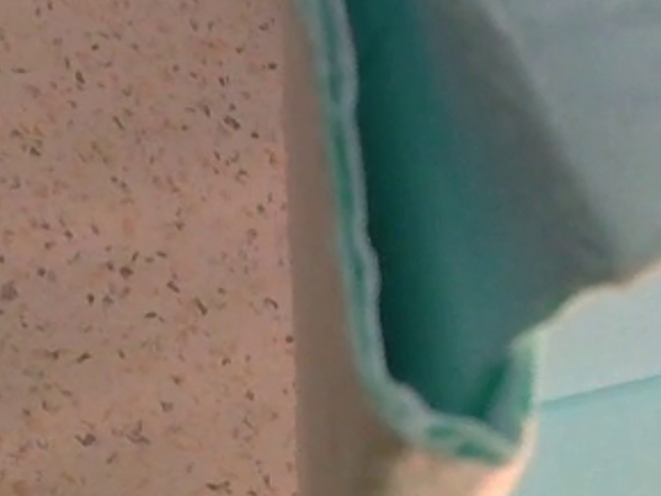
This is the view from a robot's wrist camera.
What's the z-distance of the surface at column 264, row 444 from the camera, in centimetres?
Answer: 21.7
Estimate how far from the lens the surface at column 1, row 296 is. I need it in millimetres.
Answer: 188
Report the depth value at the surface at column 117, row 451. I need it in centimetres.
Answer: 19.3
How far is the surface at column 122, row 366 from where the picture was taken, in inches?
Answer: 7.9
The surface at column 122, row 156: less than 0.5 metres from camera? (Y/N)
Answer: Y
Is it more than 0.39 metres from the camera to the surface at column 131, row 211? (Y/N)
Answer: N
